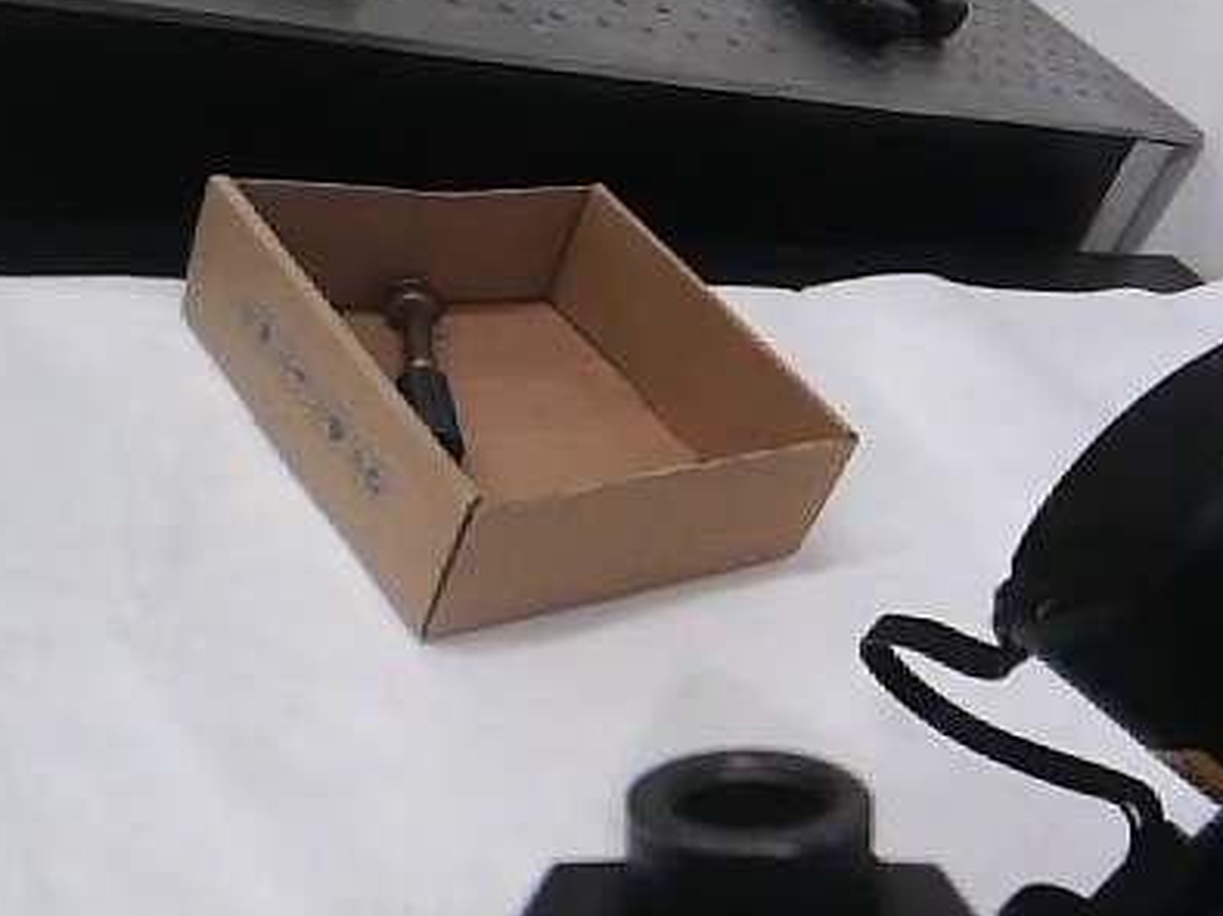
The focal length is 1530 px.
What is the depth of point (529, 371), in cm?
52.4
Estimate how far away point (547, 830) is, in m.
0.374
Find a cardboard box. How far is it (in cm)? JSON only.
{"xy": [647, 445], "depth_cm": 51.9}
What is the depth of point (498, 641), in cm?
41.8
